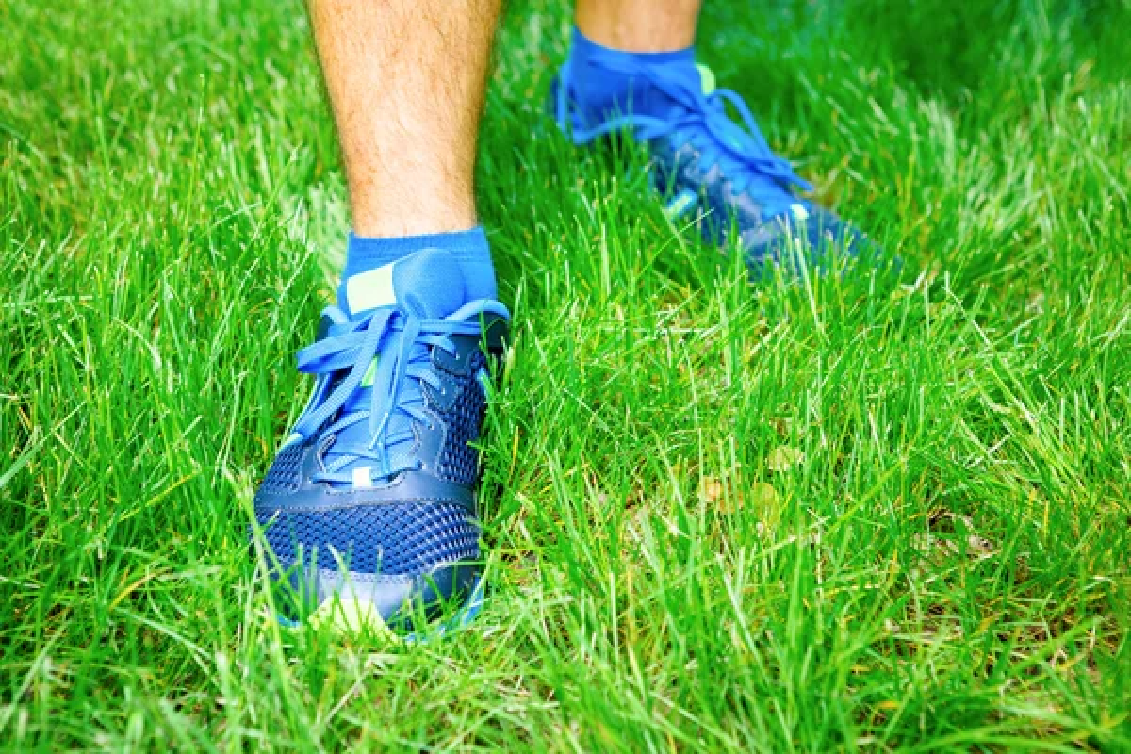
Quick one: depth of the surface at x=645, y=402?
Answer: The camera is separated from the surface at x=645, y=402 by 82.1 cm.
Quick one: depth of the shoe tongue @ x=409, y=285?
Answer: The camera is separated from the shoe tongue @ x=409, y=285 by 79.9 cm.
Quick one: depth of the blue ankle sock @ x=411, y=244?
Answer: The camera is separated from the blue ankle sock @ x=411, y=244 by 82.8 cm.
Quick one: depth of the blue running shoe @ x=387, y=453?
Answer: The camera is separated from the blue running shoe @ x=387, y=453 by 76.3 cm.
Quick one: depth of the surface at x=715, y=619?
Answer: The camera is separated from the surface at x=715, y=619 by 68.2 cm.
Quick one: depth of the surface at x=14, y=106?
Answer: The camera is separated from the surface at x=14, y=106 by 109.6 cm.
